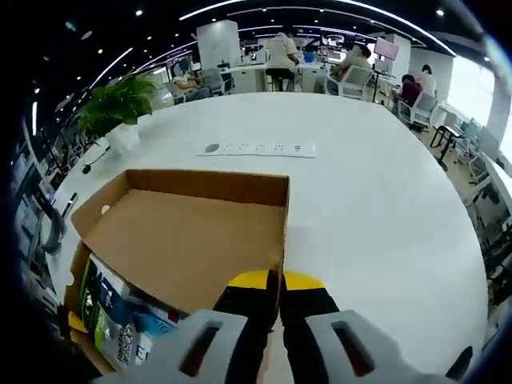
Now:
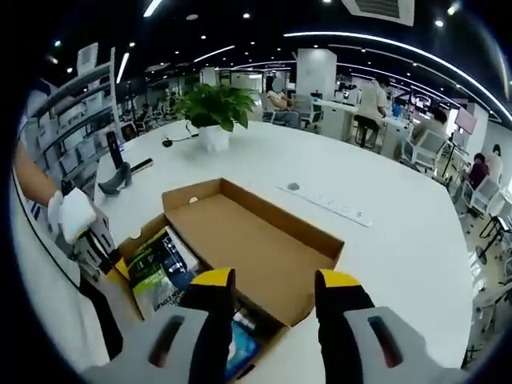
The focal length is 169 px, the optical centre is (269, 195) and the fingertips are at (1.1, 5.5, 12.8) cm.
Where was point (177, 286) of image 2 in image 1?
[118, 321]
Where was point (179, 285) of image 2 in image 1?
[119, 319]
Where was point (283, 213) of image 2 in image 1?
[205, 175]
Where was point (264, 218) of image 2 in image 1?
[188, 193]
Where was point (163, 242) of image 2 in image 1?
[91, 275]
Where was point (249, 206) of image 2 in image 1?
[166, 187]
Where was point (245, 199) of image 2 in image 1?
[159, 182]
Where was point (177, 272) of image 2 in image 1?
[112, 304]
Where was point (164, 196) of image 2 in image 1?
[73, 218]
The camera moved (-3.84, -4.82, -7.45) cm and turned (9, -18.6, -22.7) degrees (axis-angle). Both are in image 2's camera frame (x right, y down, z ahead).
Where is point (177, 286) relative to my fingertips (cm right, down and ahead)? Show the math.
Same point in image 1: (118, 321)
Lens distortion: too large to triangulate
Estimated depth ~ 19.6 cm
Right of the camera ~ -13.4 cm
Down from the camera ~ 13.4 cm
Offset = (right, down, depth) - fingertips = (-13.4, 13.4, 19.6) - (1.1, 5.5, 12.8) = (-14.5, 7.9, 6.8) cm
Between the fingers? no
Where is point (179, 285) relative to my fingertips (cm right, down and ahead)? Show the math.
Same point in image 1: (119, 319)
Lens distortion: too large to triangulate
Estimated depth ~ 19.7 cm
Right of the camera ~ -13.2 cm
Down from the camera ~ 13.2 cm
Offset = (right, down, depth) - fingertips = (-13.2, 13.2, 19.7) - (1.1, 5.5, 12.8) = (-14.3, 7.7, 6.9) cm
Between the fingers? no
